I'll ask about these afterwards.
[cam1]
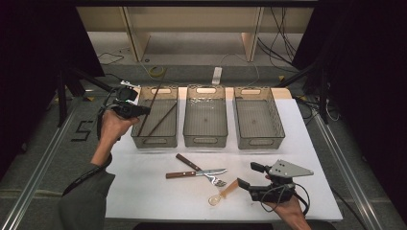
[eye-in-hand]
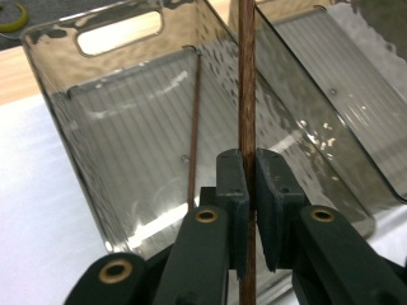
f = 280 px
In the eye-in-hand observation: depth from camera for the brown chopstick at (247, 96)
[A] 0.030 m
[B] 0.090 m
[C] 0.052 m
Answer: [B]
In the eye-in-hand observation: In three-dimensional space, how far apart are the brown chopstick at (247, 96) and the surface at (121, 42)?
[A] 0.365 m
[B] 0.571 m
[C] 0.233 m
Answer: [C]
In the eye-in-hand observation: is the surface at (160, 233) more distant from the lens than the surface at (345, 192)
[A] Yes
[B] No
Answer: [A]
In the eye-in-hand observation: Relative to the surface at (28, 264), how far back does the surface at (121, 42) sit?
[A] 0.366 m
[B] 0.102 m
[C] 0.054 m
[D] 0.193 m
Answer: [C]
